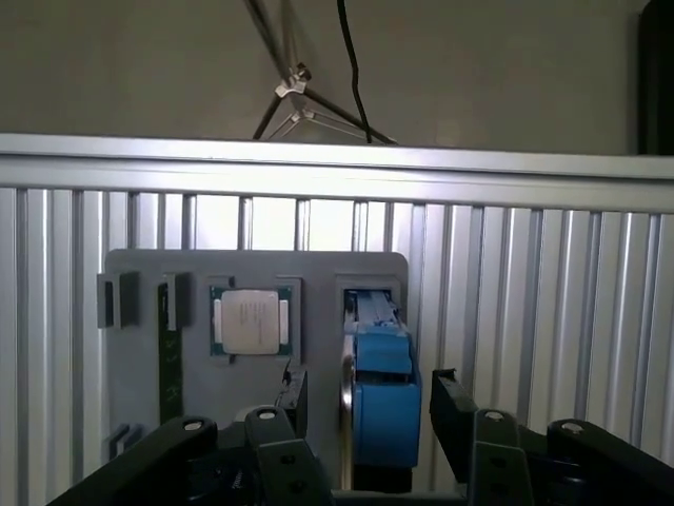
How much distance separates the camera from the small silver square chip at (250, 323)? [cm] Number only.
26.6
From where this photo was taken, how far away is pixel (403, 35)? [cm] Number only.
101.0
Quick one: depth of pixel (457, 79)? [cm] Number only.
100.9
If I drew a straight line from pixel (35, 158) to the small silver square chip at (250, 323), how long would it be? [cm] Number only.
19.3
